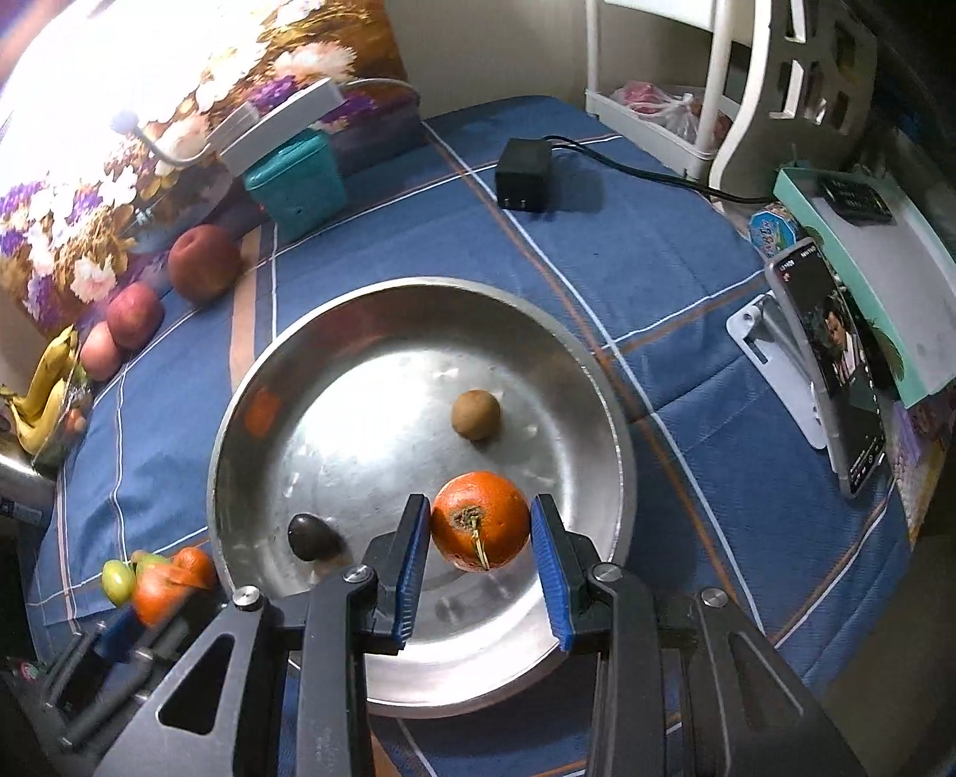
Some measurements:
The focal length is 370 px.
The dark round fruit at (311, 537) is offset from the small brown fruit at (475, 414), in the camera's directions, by 0.085 metres left, 0.063 metres down and 0.009 metres back.
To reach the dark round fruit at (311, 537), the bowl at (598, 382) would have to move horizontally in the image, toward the left.
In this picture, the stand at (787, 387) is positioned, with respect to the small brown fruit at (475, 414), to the right.
